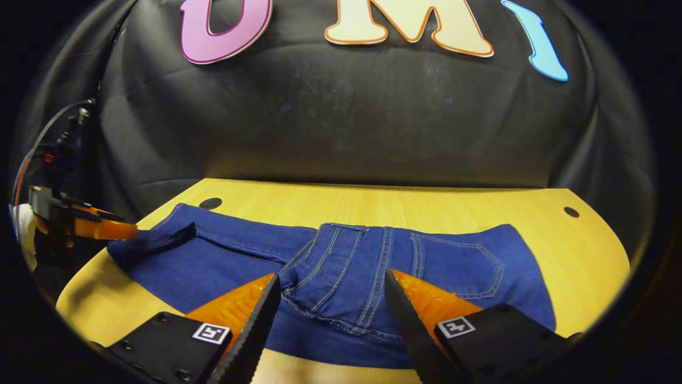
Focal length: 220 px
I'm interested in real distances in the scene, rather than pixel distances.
- So how far is the point at (264, 286) from the point at (489, 224)? Reply in plain English.
- Roughly 422 mm in a straight line.
- How far away from the viewer does the point at (264, 286) sit? Reply in plain English.
- About 117 mm.
- Of the point at (489, 224) and the point at (432, 184), which is a longer way from the camera? Reply in plain English.
- It would be the point at (432, 184).
